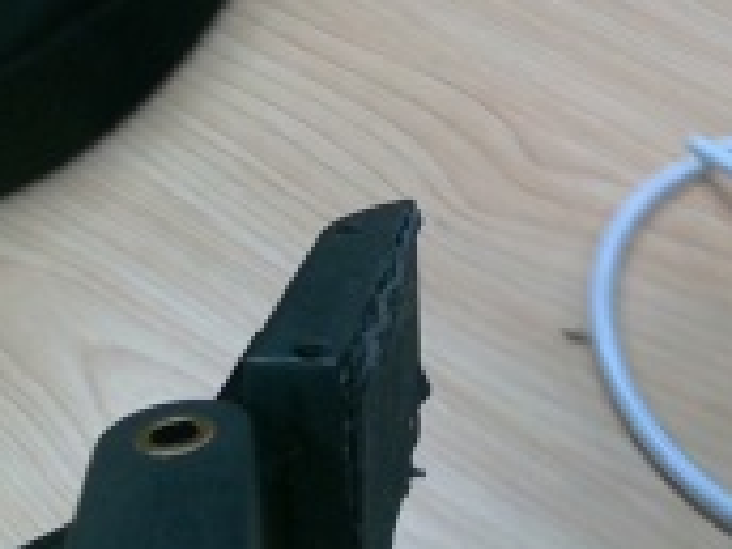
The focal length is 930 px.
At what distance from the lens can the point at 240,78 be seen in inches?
11.87

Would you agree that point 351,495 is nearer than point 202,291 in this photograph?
Yes

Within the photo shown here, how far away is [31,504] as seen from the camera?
21.0cm

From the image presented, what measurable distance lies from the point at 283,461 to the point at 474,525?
0.411ft

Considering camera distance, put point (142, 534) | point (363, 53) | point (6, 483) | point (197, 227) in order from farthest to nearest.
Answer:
point (363, 53) → point (197, 227) → point (6, 483) → point (142, 534)

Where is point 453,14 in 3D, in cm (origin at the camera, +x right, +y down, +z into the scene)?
(3.0, -8.9, 31.3)

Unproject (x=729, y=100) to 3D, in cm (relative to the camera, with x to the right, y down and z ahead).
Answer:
(11.2, -5.4, 27.0)

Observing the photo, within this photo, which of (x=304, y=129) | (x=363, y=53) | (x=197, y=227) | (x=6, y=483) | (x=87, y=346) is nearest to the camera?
(x=6, y=483)

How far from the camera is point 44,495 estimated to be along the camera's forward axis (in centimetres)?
21.1

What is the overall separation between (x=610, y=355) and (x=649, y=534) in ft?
0.135

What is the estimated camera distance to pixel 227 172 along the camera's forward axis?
0.273 metres

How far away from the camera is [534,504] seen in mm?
193

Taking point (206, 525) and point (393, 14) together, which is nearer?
point (206, 525)

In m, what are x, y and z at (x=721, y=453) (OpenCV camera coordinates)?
(0.077, 0.039, 0.194)

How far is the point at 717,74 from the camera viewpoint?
0.278m

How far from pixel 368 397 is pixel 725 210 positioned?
19.0 centimetres

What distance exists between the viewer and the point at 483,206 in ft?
0.825

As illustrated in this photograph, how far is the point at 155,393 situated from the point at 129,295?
3.2 cm

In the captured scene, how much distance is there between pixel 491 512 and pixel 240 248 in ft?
0.327

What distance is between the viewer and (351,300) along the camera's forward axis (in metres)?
0.083

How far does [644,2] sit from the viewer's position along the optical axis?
0.308 metres

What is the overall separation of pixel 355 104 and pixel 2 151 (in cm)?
9.7

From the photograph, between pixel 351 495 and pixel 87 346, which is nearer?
pixel 351 495
